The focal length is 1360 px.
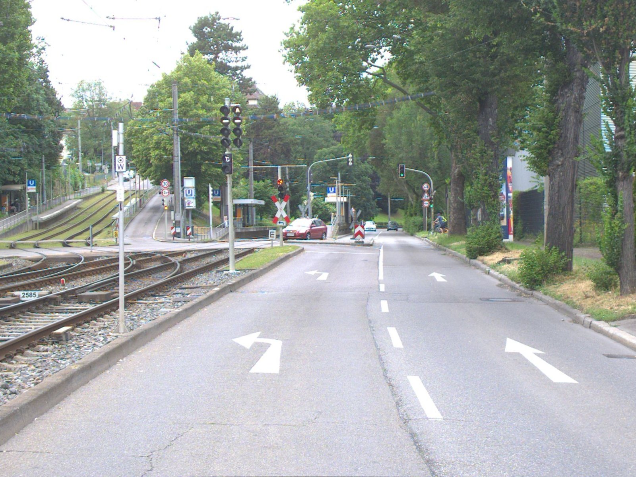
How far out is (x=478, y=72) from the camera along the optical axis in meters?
45.3

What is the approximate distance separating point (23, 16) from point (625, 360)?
2643 inches

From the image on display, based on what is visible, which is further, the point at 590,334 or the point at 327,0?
the point at 327,0

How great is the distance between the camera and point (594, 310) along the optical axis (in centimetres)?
2252

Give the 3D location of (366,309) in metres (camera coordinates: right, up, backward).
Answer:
(0.85, -1.25, -23.94)

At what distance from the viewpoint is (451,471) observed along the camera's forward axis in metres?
8.59

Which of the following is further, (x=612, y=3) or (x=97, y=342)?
(x=612, y=3)

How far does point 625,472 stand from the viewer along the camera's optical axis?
864 centimetres

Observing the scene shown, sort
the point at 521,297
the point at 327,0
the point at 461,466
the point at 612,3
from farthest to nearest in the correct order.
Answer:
the point at 327,0, the point at 521,297, the point at 612,3, the point at 461,466

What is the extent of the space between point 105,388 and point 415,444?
3.77m

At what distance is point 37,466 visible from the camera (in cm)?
839

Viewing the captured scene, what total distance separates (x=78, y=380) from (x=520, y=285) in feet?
72.0

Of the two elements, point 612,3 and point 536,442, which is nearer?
point 536,442

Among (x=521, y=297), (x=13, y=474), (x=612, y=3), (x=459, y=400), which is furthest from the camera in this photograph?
(x=521, y=297)

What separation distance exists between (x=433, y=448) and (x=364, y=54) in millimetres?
57411

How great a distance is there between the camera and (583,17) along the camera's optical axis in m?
21.5

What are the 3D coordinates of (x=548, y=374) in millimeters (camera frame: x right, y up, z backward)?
(2459, -1439, -14599)

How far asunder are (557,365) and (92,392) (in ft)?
19.7

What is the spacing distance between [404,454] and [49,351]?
7709 mm

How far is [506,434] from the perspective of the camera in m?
10.2

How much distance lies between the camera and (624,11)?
817 inches

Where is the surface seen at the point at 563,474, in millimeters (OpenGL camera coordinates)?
(1528, -1461, -8506)

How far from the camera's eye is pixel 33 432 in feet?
31.3
